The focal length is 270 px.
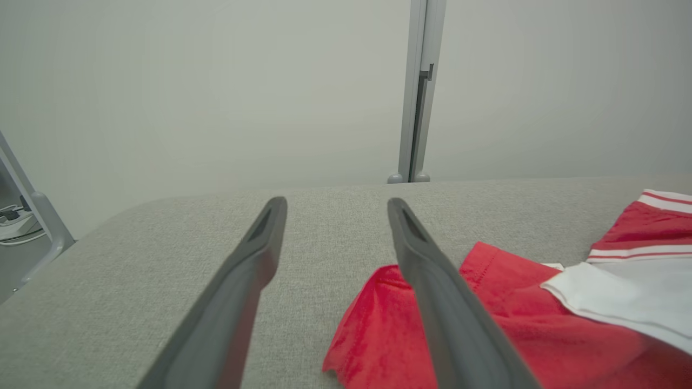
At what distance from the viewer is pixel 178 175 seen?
0.66m

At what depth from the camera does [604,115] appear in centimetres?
61.5

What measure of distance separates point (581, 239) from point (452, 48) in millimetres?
448

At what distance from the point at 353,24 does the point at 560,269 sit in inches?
20.64

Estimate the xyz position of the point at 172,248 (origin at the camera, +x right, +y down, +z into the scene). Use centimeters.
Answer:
(-18.6, 6.6, 28.1)

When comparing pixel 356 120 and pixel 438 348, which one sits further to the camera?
pixel 356 120

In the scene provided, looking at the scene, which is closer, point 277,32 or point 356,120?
point 277,32

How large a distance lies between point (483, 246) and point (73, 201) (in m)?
0.98

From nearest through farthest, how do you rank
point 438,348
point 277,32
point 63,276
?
point 438,348
point 63,276
point 277,32

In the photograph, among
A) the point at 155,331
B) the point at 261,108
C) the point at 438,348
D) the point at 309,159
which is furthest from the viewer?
the point at 309,159

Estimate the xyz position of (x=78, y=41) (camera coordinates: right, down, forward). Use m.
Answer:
(-0.544, -0.301, 0.504)

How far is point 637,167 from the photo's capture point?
2.257ft

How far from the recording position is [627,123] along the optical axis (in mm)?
626

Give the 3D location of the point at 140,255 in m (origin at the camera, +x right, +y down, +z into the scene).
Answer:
(-0.217, 0.072, 0.275)

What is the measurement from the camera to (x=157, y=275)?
0.25 metres

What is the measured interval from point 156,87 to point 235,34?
21.3 cm

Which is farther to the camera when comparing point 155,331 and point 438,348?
point 155,331

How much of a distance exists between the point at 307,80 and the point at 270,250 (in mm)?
549

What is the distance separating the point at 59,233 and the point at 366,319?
99.1 centimetres

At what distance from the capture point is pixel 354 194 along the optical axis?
0.37 metres

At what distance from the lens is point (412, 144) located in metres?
0.67

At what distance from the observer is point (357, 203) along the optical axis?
343 millimetres

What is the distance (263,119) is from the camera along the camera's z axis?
0.60m
